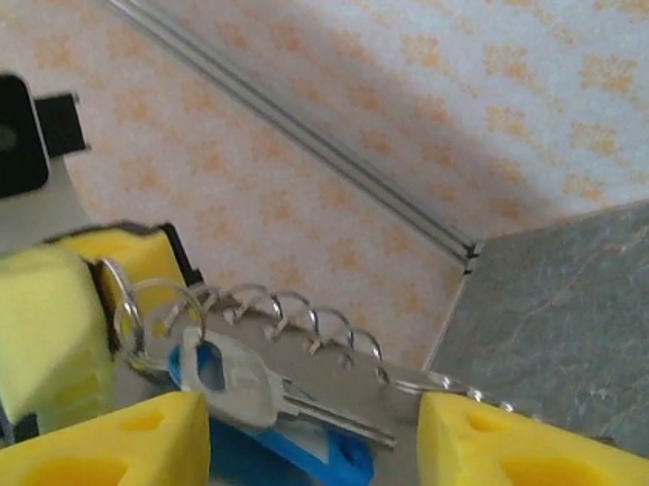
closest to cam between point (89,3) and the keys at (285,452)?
The keys at (285,452) sits closer.
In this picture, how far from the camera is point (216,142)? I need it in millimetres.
842 millimetres, roughly.
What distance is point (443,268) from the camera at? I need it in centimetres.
95.6 centimetres, roughly.
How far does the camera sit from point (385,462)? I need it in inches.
It's about 5.8 inches away.
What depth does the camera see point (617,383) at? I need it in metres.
Close to 0.544 metres.
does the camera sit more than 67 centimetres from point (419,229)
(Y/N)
Y.
